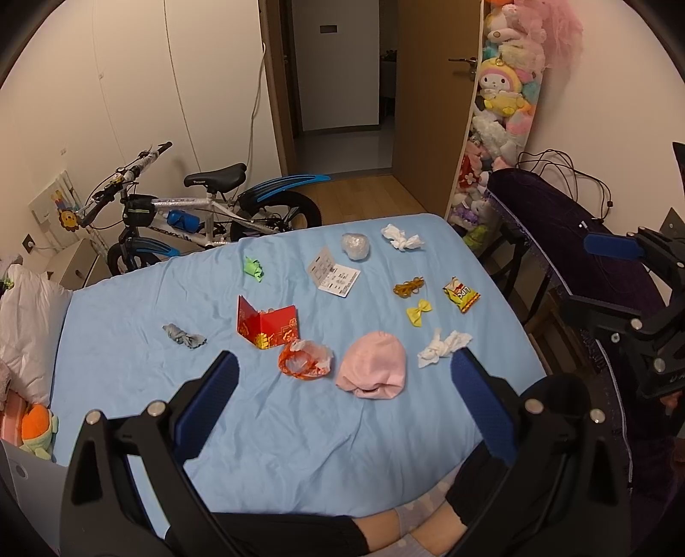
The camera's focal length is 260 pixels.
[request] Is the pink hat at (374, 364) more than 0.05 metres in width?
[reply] yep
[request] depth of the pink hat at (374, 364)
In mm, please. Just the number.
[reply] 424
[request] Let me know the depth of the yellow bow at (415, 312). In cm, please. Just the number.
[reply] 54.6
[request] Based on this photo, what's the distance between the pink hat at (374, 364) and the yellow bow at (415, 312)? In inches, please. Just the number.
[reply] 6.8
